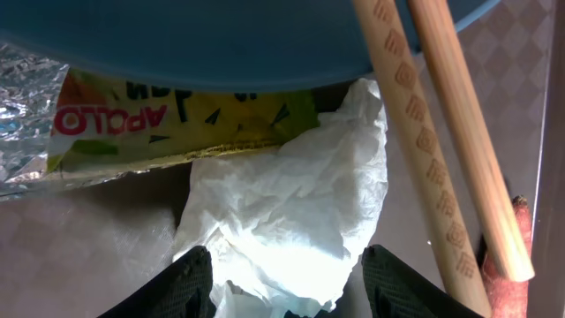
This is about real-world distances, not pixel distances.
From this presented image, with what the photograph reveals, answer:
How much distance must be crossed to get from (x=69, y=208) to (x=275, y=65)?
0.311ft

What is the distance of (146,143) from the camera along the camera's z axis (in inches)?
3.30

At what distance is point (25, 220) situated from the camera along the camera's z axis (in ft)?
0.33

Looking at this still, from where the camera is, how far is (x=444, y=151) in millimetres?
136

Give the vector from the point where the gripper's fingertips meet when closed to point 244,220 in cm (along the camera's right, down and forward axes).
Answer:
(-1.3, -1.3, 0.2)

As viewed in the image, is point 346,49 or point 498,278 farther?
point 498,278

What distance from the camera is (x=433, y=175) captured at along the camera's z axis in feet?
0.20

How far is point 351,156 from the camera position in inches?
3.50

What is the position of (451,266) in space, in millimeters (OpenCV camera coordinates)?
(37, 23, 62)

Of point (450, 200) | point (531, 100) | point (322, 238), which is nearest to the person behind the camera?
point (450, 200)

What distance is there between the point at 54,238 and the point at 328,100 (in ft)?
0.38

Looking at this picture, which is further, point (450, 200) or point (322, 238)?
point (322, 238)

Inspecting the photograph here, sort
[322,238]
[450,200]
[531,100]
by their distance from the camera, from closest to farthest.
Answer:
[450,200], [322,238], [531,100]

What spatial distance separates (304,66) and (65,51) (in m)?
0.04

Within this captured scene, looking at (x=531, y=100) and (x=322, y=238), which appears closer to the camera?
(x=322, y=238)

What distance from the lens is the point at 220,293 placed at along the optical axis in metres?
0.11

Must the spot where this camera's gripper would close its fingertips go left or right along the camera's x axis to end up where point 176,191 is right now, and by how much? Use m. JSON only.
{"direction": "left", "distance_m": 0.041}

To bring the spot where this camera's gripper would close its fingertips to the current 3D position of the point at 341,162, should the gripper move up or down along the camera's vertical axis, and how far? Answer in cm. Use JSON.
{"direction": "up", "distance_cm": 3.3}

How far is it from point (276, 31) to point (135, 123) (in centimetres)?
4.9

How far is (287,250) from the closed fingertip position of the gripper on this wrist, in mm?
7

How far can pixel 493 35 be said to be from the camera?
5.00 inches

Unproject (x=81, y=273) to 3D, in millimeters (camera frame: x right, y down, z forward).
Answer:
(-79, 44, 110)

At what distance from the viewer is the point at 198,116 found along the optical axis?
3.70 inches

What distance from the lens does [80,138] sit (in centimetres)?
7.1

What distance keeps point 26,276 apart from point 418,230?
169 millimetres

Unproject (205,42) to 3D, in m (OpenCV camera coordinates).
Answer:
(-0.019, -0.027, 0.067)
